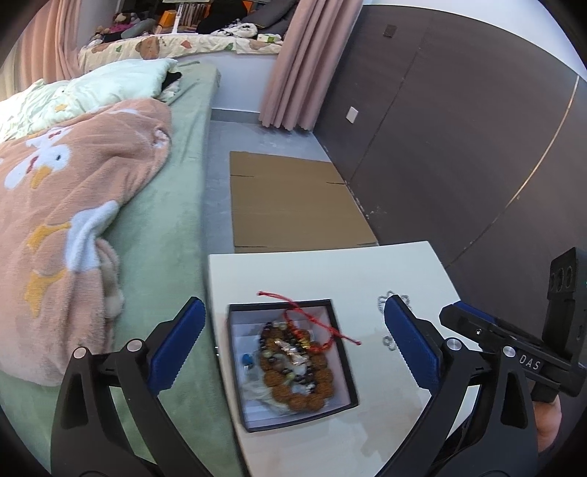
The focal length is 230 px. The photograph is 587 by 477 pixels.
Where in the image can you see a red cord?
(312, 319)

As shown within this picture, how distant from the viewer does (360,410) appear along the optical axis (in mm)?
201

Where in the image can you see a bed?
[166, 239]

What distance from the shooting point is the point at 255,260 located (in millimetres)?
300

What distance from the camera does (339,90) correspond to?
1.332m

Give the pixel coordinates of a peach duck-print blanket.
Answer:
(74, 221)

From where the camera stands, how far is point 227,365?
202mm

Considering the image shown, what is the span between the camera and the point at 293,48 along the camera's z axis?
3.455 feet

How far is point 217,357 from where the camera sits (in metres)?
0.218

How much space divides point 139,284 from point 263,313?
0.526 feet

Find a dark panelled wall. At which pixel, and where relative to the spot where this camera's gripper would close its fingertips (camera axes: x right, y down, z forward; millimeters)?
[459,129], offset (630, -437, 483)

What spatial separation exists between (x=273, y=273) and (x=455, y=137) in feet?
2.782

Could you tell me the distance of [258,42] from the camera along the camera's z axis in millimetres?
1081

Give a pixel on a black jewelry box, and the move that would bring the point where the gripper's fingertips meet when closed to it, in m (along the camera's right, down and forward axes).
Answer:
(344, 367), offset (0.049, 0.093, 0.057)

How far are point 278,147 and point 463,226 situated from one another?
119.6 cm

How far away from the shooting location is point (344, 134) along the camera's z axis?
1336 mm

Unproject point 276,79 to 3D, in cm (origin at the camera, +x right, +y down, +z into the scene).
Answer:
(-11.4, -100.8, 120.6)

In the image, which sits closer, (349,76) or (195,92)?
(195,92)

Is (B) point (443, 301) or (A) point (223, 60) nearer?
(B) point (443, 301)

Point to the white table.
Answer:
[331,267]

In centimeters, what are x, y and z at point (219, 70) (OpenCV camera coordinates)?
(-50.0, -111.7, 117.2)

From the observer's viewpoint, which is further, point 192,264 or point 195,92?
point 195,92

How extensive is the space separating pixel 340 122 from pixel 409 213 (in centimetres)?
83.0
